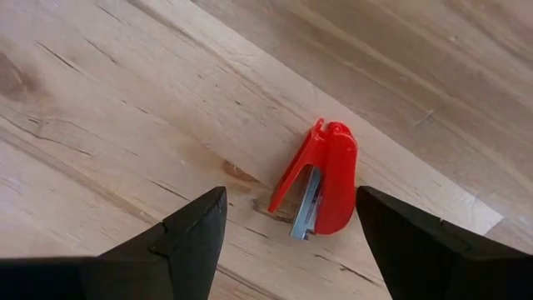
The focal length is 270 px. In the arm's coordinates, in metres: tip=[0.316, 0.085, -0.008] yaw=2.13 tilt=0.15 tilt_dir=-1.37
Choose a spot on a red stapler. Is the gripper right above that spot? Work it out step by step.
Red stapler: pixel (326, 179)
Going straight down, the gripper lands at: (296, 192)
Gap right in the image ≈ 0.012 m
Gap up in the image ≈ 0.008 m
Image right, in the arm's axes = (cos(yaw), sin(yaw)) = (cos(2.13), sin(2.13)) = (-0.531, 0.848)
Image up, in the arm's axes = (-sin(yaw), cos(yaw)) = (-0.848, -0.531)
Move = gap right × image right + gap up × image up = 0.012 × (-0.531, 0.848) + 0.008 × (-0.848, -0.531) = (-0.013, 0.006) m
Target = tip + move = (0.316, 0.085) + (-0.013, 0.006) = (0.303, 0.091) m
Distance to move = √((-0.013)² + 0.006²) = 0.014 m
Lined up (within 0.02 m)? 0.014 < 0.02, so yes
